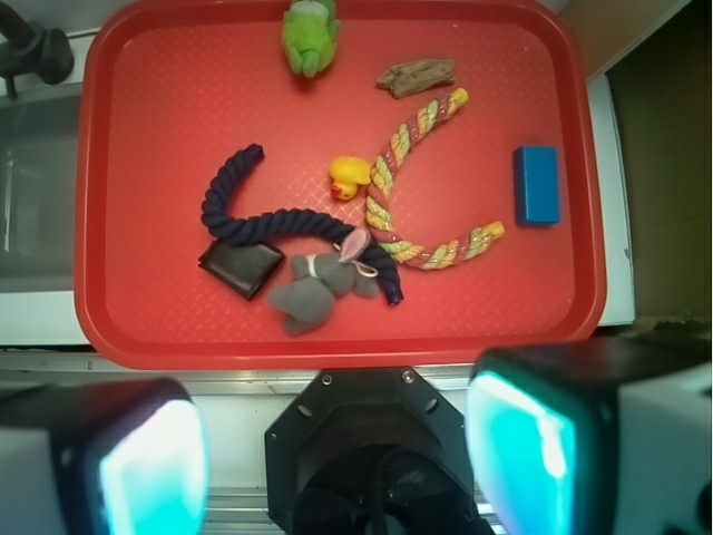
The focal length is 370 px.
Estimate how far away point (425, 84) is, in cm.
29.6
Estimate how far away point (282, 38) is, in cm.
27.7
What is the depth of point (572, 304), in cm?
29.9
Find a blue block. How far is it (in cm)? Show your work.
Position in the image: (535, 184)
Endpoints: (537, 146), (539, 225)
Size in pixels = sqrt((539 - 537)^2 + (225 - 146)^2) = 79 px
Actual size ≈ 6.5 cm
Distance = focal length * actual size / size in pixels = 370 * 6.5 / 79 = 30.4 cm
